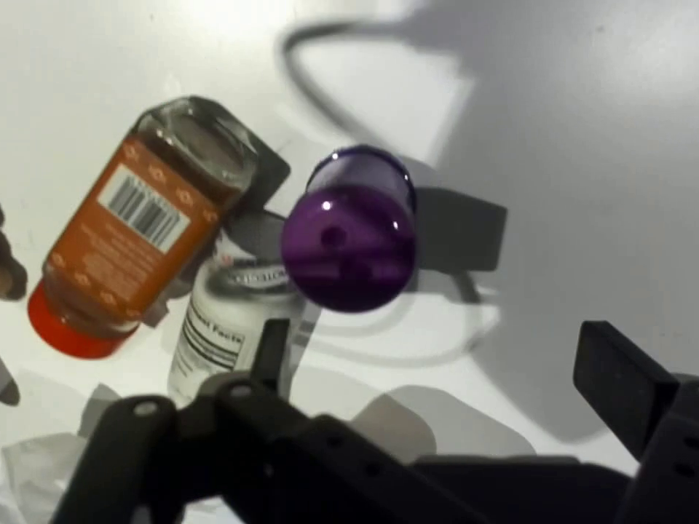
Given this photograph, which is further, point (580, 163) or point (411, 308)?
point (411, 308)

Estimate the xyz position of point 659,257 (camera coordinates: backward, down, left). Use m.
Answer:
(-0.225, -0.002, -0.128)

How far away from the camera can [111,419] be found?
0.338 ft

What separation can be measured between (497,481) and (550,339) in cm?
16.9

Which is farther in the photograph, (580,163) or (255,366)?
(580,163)

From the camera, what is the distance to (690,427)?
0.097 metres

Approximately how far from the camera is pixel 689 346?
0.796 ft

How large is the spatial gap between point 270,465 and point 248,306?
106 millimetres

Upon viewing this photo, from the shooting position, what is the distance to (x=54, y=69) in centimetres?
21.0

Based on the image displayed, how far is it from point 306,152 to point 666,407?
0.152m

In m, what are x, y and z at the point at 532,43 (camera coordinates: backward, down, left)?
(-0.192, -0.078, -0.065)

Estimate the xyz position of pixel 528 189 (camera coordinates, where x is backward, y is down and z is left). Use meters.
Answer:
(-0.216, -0.029, -0.071)

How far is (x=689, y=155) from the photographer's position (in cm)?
20.5

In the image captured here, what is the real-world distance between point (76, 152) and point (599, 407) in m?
0.218

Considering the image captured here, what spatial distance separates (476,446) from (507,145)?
158 mm

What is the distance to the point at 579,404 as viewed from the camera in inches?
10.33

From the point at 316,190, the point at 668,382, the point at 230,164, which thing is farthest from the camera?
the point at 230,164

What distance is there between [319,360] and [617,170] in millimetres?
155

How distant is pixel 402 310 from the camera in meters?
0.246

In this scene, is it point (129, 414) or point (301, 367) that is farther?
point (301, 367)

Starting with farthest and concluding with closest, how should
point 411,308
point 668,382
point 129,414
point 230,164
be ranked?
1. point 411,308
2. point 230,164
3. point 668,382
4. point 129,414

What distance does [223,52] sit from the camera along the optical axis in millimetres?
202

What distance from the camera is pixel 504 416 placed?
0.269 metres
